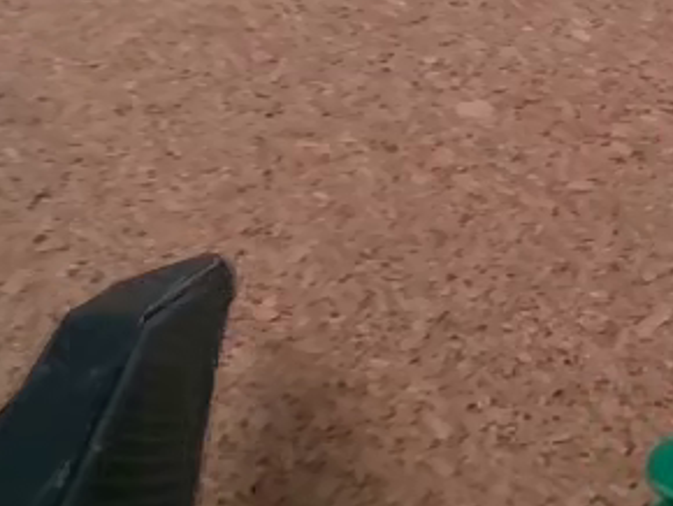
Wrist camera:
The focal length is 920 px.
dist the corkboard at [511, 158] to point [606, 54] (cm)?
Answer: 2.8 cm
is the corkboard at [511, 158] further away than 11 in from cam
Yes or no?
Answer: no
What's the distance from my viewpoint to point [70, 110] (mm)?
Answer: 165 mm
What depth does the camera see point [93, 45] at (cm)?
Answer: 17.9 cm
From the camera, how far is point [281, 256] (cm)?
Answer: 13.0 cm
